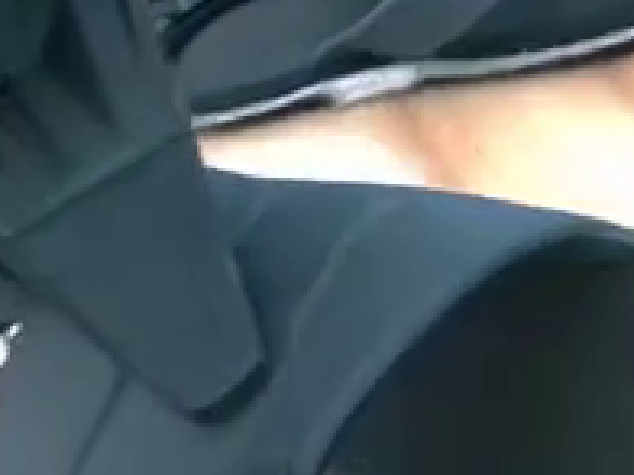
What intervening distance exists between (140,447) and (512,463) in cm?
4.9

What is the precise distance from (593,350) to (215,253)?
0.05 metres

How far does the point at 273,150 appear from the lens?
0.52m

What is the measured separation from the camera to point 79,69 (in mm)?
150

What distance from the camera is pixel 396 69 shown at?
1.587 ft

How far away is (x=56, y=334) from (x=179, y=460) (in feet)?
0.12

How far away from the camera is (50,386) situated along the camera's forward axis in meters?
0.15

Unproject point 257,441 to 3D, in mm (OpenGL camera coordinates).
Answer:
(-7, -24, -122)

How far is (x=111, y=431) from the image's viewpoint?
0.457 ft

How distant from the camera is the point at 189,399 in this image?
0.13 meters

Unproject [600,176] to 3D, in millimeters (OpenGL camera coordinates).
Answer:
(105, 22, -409)

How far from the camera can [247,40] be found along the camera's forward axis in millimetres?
553

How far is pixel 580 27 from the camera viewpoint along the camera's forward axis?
44.0 cm

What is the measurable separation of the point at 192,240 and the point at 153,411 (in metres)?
0.02

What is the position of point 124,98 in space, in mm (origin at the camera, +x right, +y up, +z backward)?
(-27, 19, -147)

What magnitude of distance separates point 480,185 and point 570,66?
6.7cm

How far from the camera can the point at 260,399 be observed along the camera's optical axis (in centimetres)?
12.7

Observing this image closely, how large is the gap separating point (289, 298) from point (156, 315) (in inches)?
0.68
